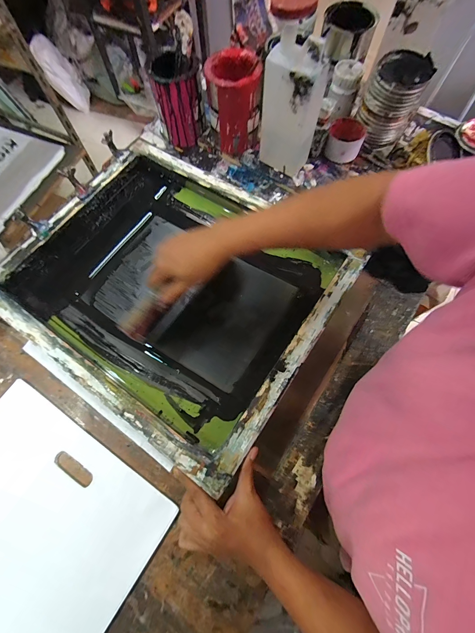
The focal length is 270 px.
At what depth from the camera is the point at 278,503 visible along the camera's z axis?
16.69 inches

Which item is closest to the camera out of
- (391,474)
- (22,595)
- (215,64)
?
(391,474)

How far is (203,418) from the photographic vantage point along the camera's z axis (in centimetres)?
43.6

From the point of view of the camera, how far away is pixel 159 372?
466 millimetres

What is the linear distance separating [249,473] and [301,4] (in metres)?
0.915

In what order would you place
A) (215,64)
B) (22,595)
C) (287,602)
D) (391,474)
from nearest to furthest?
(391,474) < (287,602) < (22,595) < (215,64)

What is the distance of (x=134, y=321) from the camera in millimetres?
394

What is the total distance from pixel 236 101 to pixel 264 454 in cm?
76.7

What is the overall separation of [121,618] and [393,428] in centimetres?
45.0

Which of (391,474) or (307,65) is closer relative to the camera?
(391,474)

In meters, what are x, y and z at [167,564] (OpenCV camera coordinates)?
(-0.101, 0.358, 0.396)

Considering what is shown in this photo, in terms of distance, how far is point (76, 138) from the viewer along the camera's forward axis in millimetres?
1185

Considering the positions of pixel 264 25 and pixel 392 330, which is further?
pixel 264 25

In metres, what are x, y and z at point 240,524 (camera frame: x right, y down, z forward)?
(0.004, 0.268, 0.354)

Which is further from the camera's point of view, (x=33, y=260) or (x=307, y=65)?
(x=33, y=260)

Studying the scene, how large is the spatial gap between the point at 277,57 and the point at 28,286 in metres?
0.600

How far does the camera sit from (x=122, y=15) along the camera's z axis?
1.237 m

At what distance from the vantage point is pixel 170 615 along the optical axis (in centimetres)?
37.6

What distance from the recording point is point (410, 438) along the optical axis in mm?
240

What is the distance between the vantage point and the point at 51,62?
1.761 meters

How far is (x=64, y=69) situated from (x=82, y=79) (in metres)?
0.112

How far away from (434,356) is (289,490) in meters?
0.317

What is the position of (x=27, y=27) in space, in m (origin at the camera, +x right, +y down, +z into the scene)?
(-1.311, -1.805, 1.715)
